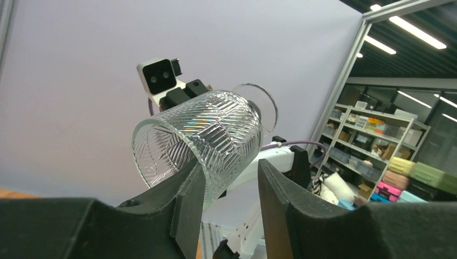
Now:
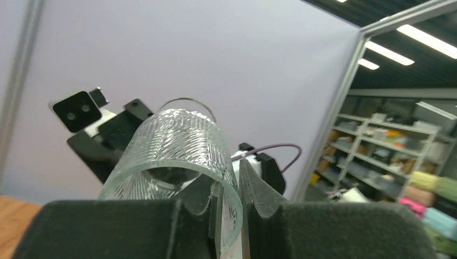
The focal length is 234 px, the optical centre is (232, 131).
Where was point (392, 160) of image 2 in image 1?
[372, 146]
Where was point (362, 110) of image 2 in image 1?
[346, 97]
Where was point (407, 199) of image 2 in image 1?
[384, 183]
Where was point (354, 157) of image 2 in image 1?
[336, 143]
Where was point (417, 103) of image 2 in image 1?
[399, 92]
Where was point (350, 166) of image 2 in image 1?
[331, 152]
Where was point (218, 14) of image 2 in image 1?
out of view
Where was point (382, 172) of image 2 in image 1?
[361, 158]
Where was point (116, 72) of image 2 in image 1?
[109, 50]
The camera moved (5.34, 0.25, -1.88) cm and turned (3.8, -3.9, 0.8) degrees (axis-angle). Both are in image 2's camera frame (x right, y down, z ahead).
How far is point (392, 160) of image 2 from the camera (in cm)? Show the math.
Match in image 1: (372, 146)
Lens distortion: small
With the camera's turn undone = (372, 146) rotated by (-3.8, 3.9, -0.8) degrees = (396, 161)
Disparity in x = 396 − 392 = 4 px, too small to triangulate
Depth ≈ 395.2 cm
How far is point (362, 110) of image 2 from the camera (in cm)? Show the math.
Match in image 1: (346, 97)
Lens distortion: small
With the camera's turn undone = (346, 97) rotated by (-3.8, 3.9, -0.8) degrees = (365, 110)
Disparity in x = 365 − 362 = 3 px, too small to triangulate
Depth ≈ 506.5 cm
